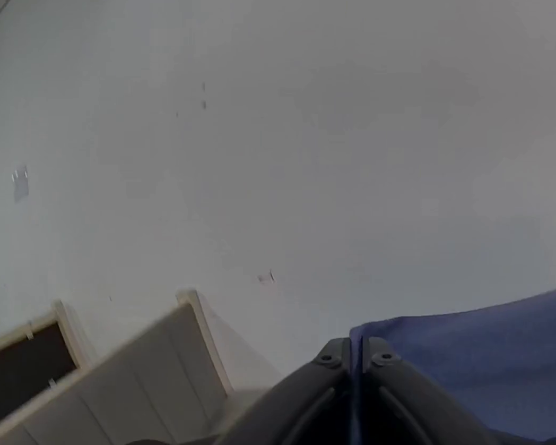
- How much distance separates the camera from the point at x=433, y=208?
1) 701 millimeters 2) 1538 millimeters
- 1
- Give the depth of the point at x=144, y=2 relative to the camera.
1) 894 millimeters 2) 1582 millimeters
- 1
- What depth would a depth sensor at the camera report for the point at x=445, y=8?
1) 598 millimeters 2) 951 millimeters 3) 376 millimeters
- 1
- I'd like to know the distance between the point at x=433, y=208 and the point at x=539, y=260.
1) 365 millimeters 2) 258 millimeters
- 1
- Distance, the point at x=144, y=2 to the point at x=236, y=96?
1) 896 millimeters 2) 1298 millimeters 3) 619 millimeters 4) 427 millimeters
- 3
- the depth at the point at x=407, y=233?
1) 515 millimeters 2) 362 millimeters 3) 734 millimeters
- 3
